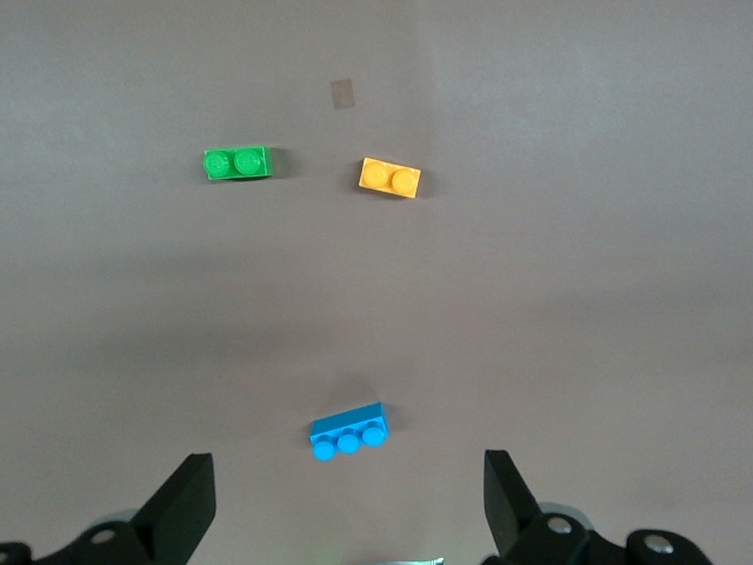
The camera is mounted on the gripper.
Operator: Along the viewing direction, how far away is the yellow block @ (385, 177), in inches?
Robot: around 19.1 in
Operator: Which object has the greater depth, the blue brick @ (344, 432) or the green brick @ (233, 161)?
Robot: the blue brick
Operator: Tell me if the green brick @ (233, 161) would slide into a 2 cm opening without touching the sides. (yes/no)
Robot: no
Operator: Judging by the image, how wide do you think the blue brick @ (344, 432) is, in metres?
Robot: around 0.054 m
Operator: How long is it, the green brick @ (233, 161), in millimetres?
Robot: around 68 mm
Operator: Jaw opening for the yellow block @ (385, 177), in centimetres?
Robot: around 3.2 cm
